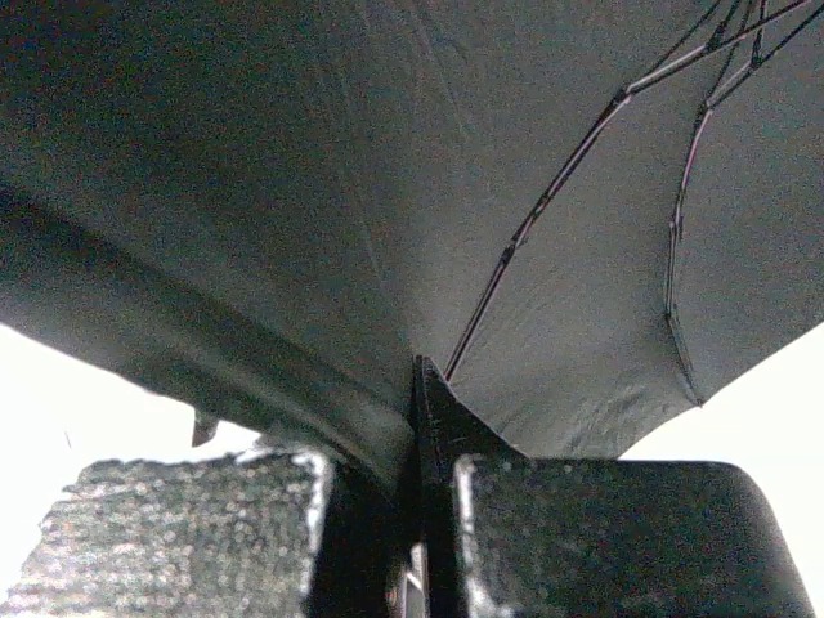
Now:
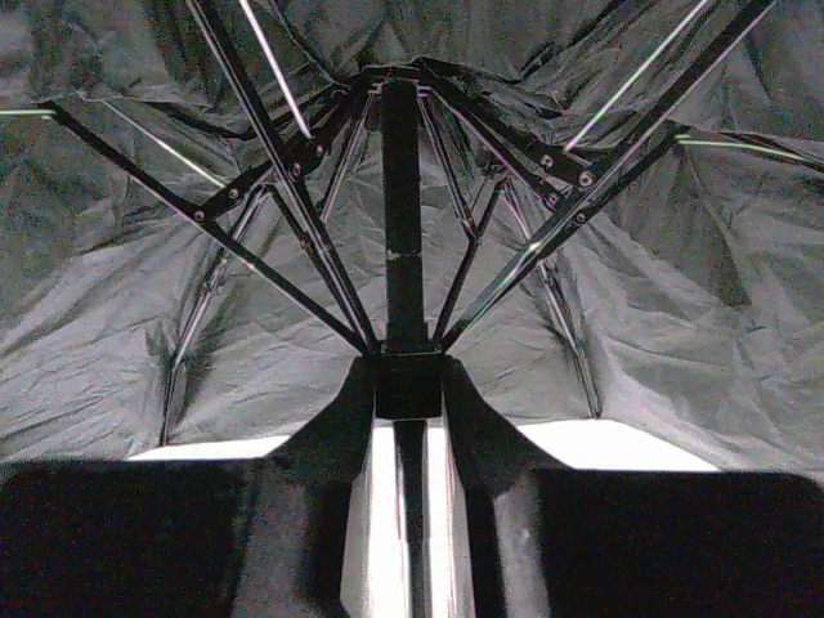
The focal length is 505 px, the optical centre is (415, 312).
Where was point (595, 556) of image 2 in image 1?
on the gripper
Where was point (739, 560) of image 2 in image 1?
on the gripper
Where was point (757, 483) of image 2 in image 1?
on the gripper
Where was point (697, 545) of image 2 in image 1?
on the gripper
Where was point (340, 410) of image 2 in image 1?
on the gripper
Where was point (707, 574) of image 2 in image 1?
on the gripper
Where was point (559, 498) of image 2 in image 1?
on the gripper
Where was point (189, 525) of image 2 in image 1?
on the gripper
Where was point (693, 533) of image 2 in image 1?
on the gripper
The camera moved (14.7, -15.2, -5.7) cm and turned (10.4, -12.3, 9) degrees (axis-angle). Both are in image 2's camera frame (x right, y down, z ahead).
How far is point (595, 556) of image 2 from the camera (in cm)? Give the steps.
Match in image 1: it moves with the camera, so can't triangulate
Estimated depth ≈ 3.2 cm
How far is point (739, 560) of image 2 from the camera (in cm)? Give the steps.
Match in image 1: it moves with the camera, so can't triangulate
Estimated depth ≈ 3.1 cm
